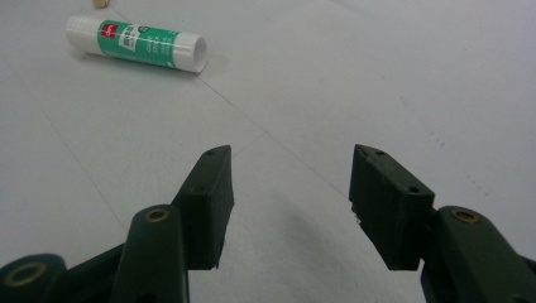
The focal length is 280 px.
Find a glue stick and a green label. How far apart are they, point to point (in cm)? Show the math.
Glue stick: pixel (170, 48), depth ≈ 18.0 cm
Green label: pixel (133, 42), depth ≈ 18.4 cm
Offset in the image plane ≈ 2.7 cm
Depth offset = 18.4 − 18.0 = 0.4 cm
Straight-line distance = √(offset in the image plane² + depth offset²) = √(2.7² + 0.4²) = 2.7 cm
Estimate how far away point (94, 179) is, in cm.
15.0
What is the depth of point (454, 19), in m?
0.242
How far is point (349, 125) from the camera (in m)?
0.174
